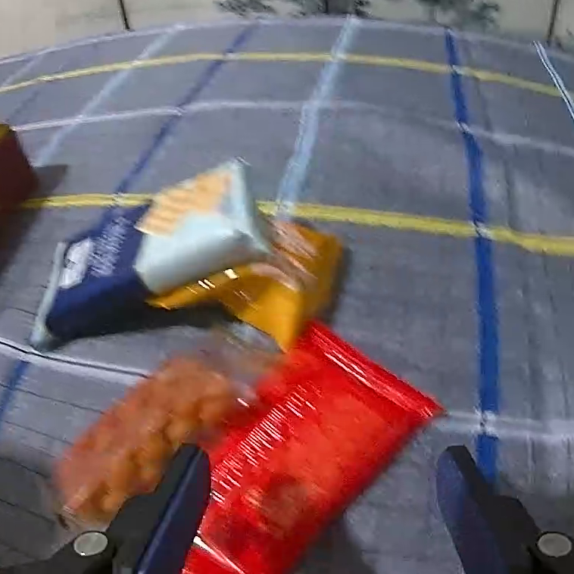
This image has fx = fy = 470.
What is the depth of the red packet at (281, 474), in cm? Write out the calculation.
Physical span ≈ 4.7 cm
Edge pixels: (229, 427), (331, 520)
Span in pixels = √((331 − 229)² + (520 − 427)²) = 138 px
Depth = focal length × physical span / span in pixels = 470 × 4.7 / 138 = 16.0 cm
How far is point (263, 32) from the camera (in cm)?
41.2
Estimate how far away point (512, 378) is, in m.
0.179
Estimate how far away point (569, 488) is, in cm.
15.1
